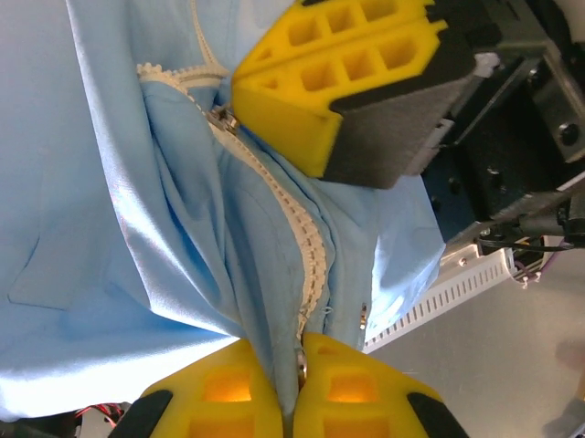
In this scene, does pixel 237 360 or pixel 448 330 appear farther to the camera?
pixel 448 330

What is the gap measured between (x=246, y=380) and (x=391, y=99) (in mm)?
77

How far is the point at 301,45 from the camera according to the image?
118 mm

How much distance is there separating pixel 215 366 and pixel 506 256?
0.541 metres

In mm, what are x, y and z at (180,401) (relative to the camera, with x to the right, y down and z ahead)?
(-18, 31, 61)

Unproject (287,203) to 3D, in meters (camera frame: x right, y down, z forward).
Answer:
(0.000, -0.006, 0.114)

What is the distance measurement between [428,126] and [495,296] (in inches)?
19.11

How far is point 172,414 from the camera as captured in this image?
2.29 inches

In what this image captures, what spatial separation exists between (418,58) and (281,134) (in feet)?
0.147

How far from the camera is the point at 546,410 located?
0.555m

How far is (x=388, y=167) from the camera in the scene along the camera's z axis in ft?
0.410

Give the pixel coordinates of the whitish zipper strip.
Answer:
(306,241)

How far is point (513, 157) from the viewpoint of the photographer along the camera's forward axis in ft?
0.363

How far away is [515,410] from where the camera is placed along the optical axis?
0.524 m

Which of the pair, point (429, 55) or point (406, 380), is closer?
point (406, 380)

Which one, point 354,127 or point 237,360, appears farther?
point 354,127

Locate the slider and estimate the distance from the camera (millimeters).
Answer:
(224,119), 127 millimeters

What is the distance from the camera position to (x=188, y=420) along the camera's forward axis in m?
0.059

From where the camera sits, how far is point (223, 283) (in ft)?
0.339
